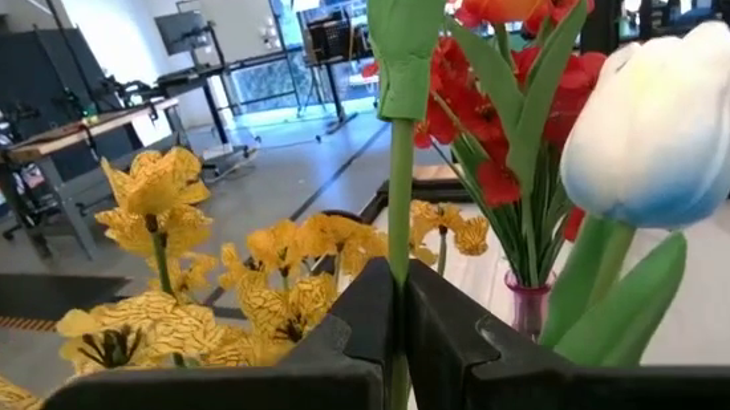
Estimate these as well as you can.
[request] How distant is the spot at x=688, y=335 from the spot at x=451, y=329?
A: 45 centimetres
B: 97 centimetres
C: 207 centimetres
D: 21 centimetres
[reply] A
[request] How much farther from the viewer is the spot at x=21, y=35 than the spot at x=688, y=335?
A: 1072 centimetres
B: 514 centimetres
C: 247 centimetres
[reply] C
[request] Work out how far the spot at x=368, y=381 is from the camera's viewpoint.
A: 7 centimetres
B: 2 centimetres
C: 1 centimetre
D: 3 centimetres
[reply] D
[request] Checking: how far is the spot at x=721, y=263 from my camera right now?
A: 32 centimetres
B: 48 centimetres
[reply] B
